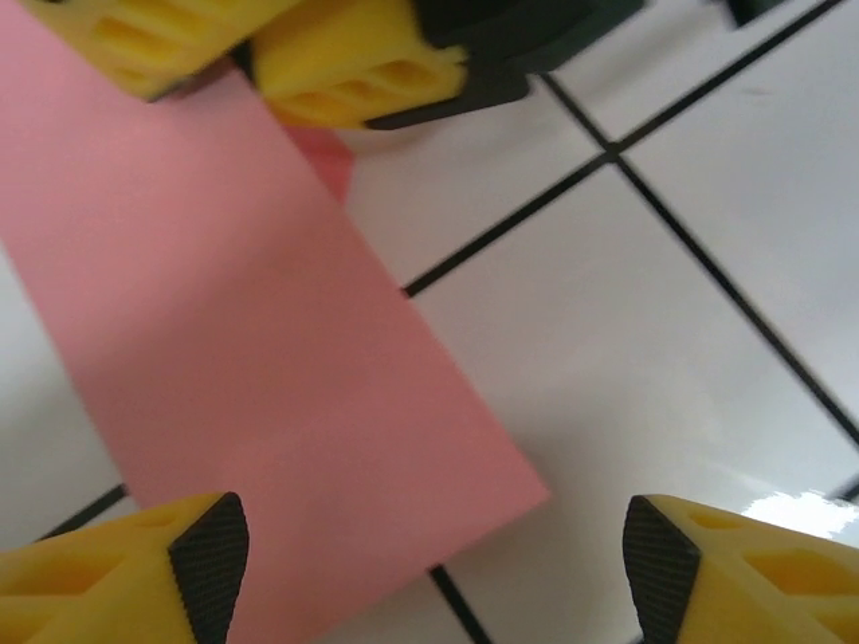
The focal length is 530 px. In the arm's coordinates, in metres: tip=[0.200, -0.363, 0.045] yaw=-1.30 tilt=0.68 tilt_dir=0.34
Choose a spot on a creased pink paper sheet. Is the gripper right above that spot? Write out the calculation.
Creased pink paper sheet: at (359, 462)
Spot straight below the gripper: (441, 497)
Offset right in the picture ≈ -0.020 m
Offset up in the picture ≈ 0.009 m
Picture right, in the arm's axes = (cos(yaw), sin(yaw)) = (cos(-1.30), sin(-1.30)) = (0.267, -0.964)
Picture up, in the arm's axes = (-sin(yaw), cos(yaw)) = (0.964, 0.267)
Move = offset right · picture right + offset up · picture up = -0.020 · (0.267, -0.964) + 0.009 · (0.964, 0.267) = (0.003, 0.022) m
Target = tip + move = (0.200, -0.363) + (0.003, 0.022) = (0.203, -0.341) m
Length of the move = √(0.003² + 0.022²) = 0.022 m
Lined up (within 0.02 m)? 0.022 ≥ 0.02, so no
